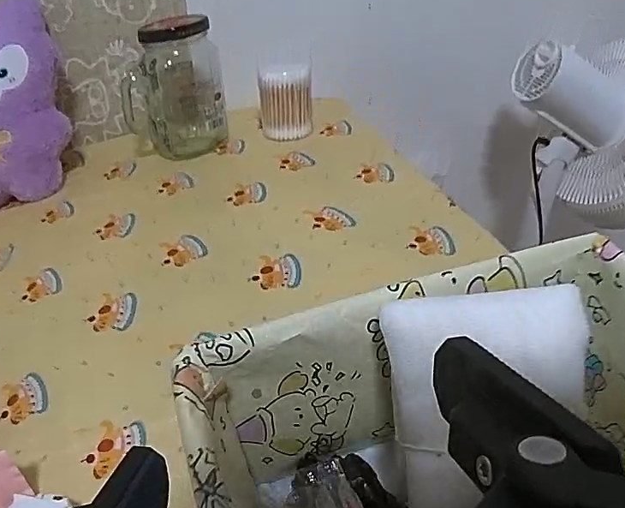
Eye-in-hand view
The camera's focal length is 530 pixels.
Estimate how far from the lens the point at <437, 247> is.
[1] 106 millimeters
[2] 202 millimeters
[3] 385 millimeters
3
how far apart the point at <420, 2> and the point at <119, 164>
[1] 214 millimeters
[2] 436 millimeters
2
As seen in the photo, which lies farther from the camera: the point at <589, 250> or the point at <445, 427>?
[1] the point at <445, 427>
[2] the point at <589, 250>
2
Estimate the distance from the camera to the point at <119, 164>.
[1] 253 millimeters
[2] 541 millimeters
[3] 1156 millimeters
[4] 2470 millimeters
2
checking depth order, the point at <482, 256> or the point at <89, 218> nearer the camera?
[1] the point at <89, 218>
[2] the point at <482, 256>
2
Say the depth of the point at <420, 2>.
[1] 643 millimeters
[2] 927 millimeters
1
